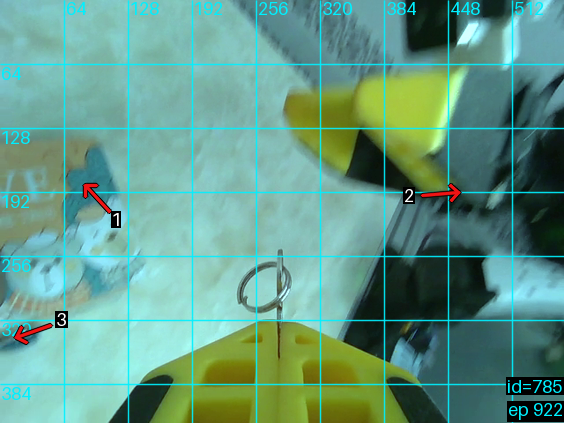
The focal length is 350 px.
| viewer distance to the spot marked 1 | 0.27 m |
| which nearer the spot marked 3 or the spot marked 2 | The spot marked 2 |
